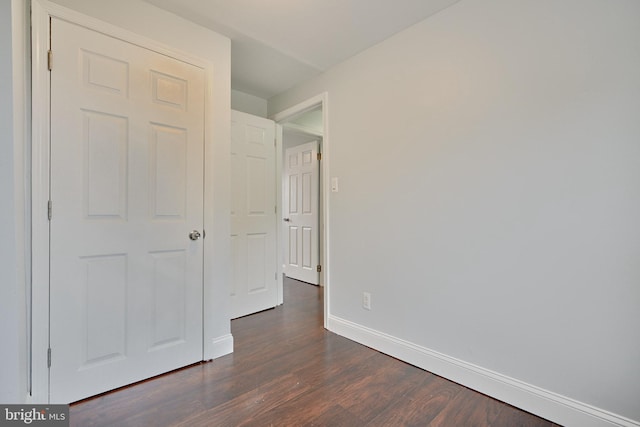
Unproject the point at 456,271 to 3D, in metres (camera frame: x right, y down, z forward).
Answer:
(0.88, 0.37, 1.83)

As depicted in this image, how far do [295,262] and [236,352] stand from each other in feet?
7.59

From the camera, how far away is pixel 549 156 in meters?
1.47

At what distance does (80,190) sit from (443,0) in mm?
2448

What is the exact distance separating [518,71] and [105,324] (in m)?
2.75

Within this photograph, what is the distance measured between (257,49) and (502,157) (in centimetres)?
203

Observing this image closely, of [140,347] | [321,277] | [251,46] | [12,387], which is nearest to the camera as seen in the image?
[12,387]

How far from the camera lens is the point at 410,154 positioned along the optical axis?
6.78 ft

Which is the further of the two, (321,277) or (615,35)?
(321,277)

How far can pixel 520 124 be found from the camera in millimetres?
1562

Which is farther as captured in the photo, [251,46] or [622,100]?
[251,46]

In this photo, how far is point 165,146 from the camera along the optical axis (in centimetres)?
188

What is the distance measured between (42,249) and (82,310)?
0.39m

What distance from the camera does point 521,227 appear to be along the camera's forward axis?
156 cm

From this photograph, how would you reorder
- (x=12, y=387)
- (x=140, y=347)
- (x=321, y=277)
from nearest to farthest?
(x=12, y=387) < (x=140, y=347) < (x=321, y=277)

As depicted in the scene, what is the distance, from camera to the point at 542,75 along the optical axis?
149 cm

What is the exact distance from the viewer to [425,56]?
1.98 meters

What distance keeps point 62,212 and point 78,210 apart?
0.22ft

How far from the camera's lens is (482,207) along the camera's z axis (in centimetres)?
171

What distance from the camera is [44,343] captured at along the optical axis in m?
1.46

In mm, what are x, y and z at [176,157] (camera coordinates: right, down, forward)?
(-976, -381, 1927)

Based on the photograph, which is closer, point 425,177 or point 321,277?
point 425,177

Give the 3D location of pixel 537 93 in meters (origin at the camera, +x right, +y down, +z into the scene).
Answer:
(1.16, -0.64, 1.51)
